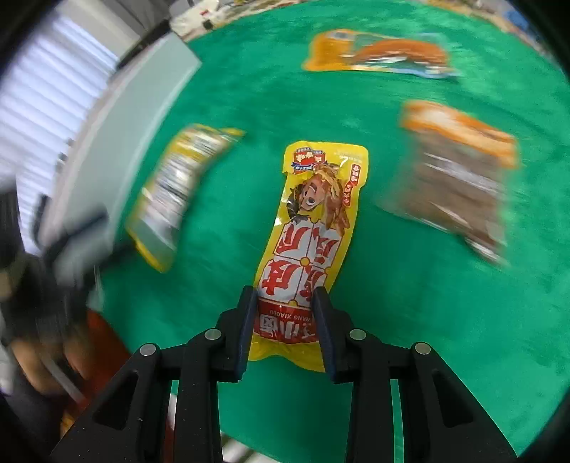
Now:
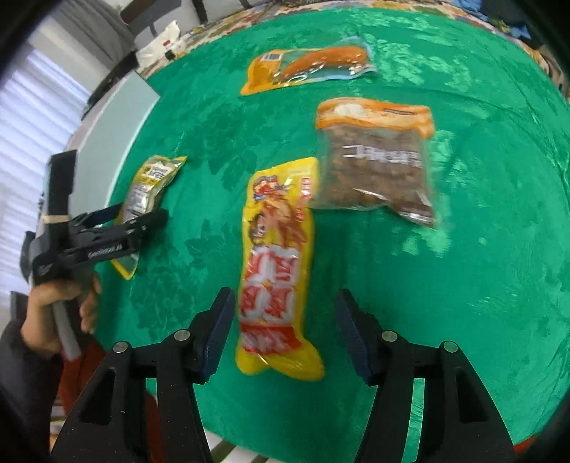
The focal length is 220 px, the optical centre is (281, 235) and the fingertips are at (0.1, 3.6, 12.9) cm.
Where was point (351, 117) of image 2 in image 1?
[442, 127]
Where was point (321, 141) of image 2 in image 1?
[402, 141]
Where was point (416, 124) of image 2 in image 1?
[503, 152]
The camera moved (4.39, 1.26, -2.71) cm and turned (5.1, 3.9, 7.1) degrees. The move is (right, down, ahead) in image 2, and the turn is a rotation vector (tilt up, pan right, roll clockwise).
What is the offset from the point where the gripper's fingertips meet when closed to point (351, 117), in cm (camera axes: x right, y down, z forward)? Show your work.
In image 1: (442, 127)
Lens distortion: too large to triangulate
Depth ~ 16.2 cm
Right of the camera ~ 5.9 cm
Down from the camera ~ -10.1 cm
Offset = (right, down, depth) - fingertips = (5.9, -10.1, 16.2) - (0.1, 3.6, 12.9) = (5.8, -13.7, 3.3) cm
Would closing now pinch that exact spot? no
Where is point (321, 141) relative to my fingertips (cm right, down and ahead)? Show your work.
In image 1: (402, 141)
Lens distortion: too large to triangulate
Depth ~ 18.0 cm
Right of the camera ~ 3.5 cm
Down from the camera ~ -8.4 cm
Offset = (right, down, depth) - fingertips = (3.5, -8.4, 18.0) - (0.1, 3.6, 12.9) = (3.4, -12.0, 5.1) cm
Would closing now pinch that exact spot? no
